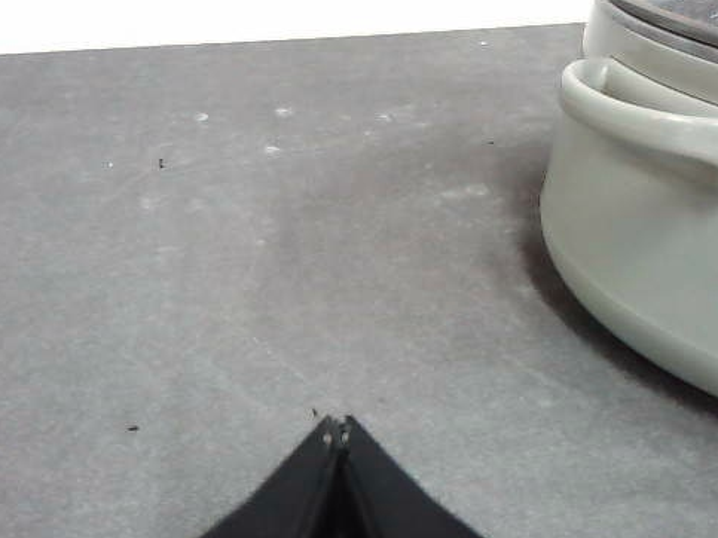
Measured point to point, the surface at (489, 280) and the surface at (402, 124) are 21.3 centimetres apart.
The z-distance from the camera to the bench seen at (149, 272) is 35.7 centimetres.
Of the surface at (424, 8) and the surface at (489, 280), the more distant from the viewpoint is the surface at (424, 8).
